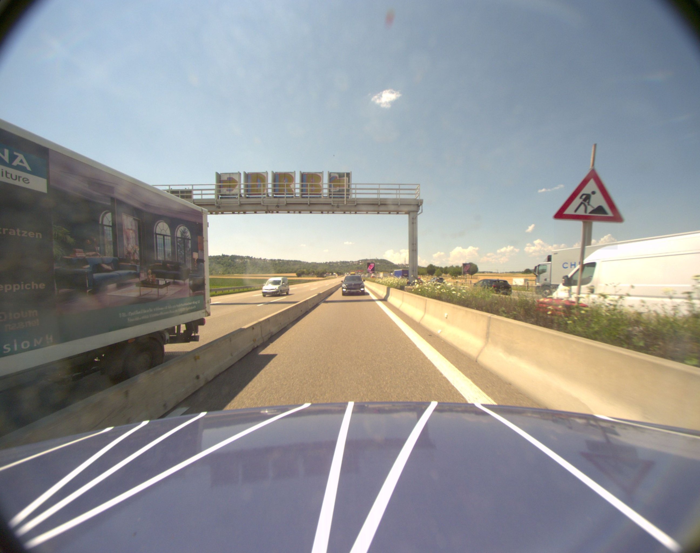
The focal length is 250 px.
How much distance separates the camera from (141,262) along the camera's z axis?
3554mm

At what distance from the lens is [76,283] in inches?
107

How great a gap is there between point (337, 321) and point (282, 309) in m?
5.10

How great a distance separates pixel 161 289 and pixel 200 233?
59.1 inches

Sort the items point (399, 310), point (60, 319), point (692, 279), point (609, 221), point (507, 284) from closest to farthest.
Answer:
point (60, 319)
point (609, 221)
point (692, 279)
point (399, 310)
point (507, 284)

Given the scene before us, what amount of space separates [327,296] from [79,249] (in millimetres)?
17395

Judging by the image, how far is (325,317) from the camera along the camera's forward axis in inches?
408

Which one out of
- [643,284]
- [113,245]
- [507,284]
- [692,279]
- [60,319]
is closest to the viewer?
[60,319]

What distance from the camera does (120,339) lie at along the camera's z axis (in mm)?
3217

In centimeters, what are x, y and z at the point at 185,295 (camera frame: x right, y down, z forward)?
(-303, 29, 449)

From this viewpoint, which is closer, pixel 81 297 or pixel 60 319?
pixel 60 319

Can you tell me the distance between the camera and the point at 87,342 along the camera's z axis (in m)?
2.82

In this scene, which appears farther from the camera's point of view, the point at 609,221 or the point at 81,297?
the point at 609,221

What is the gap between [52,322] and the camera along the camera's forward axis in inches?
97.7

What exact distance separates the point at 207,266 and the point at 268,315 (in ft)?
21.8

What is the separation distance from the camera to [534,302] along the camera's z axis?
19.7 feet

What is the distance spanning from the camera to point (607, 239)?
15.1ft

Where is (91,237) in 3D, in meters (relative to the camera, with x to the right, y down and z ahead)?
(-3.06, -0.49, 2.89)

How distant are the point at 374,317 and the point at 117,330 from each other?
26.4 ft

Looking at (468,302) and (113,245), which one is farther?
(468,302)

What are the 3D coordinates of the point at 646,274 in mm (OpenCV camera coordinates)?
(7127, -110, 5934)

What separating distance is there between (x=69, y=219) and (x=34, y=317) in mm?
1063

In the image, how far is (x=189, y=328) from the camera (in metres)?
4.57
